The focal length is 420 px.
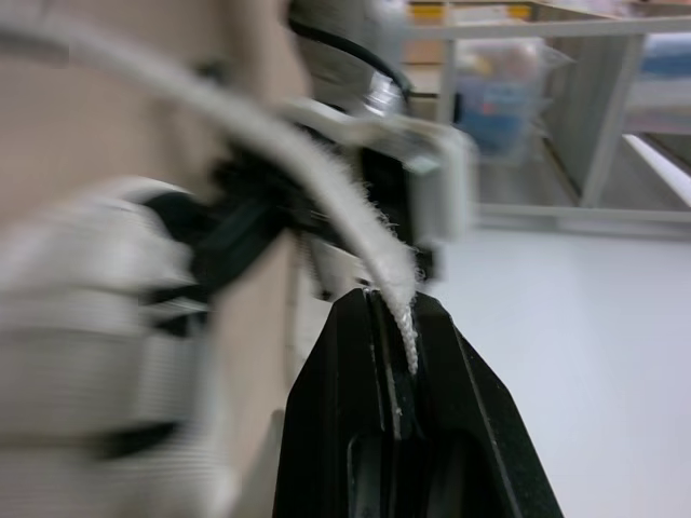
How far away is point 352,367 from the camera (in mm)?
65

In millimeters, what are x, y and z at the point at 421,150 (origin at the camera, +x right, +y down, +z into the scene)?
(29, -42, 163)

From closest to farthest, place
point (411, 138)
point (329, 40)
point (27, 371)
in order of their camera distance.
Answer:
point (27, 371) < point (411, 138) < point (329, 40)

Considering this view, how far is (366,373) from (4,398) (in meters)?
0.086

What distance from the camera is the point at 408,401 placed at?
2.48 inches

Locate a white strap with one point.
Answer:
(373, 254)

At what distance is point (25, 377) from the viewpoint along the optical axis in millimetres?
94

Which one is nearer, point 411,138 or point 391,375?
point 391,375

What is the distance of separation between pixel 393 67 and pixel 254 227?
124 mm

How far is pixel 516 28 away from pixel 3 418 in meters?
1.114

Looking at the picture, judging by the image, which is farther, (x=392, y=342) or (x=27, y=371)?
(x=27, y=371)

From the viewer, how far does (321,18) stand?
22.6 cm

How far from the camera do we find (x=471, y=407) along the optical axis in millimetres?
60

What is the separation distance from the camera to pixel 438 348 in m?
0.068

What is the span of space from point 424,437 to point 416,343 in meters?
0.015

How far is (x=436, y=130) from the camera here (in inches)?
6.31

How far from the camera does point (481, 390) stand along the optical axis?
2.49 inches

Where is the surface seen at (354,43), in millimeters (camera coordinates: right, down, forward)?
(4, -115, 223)
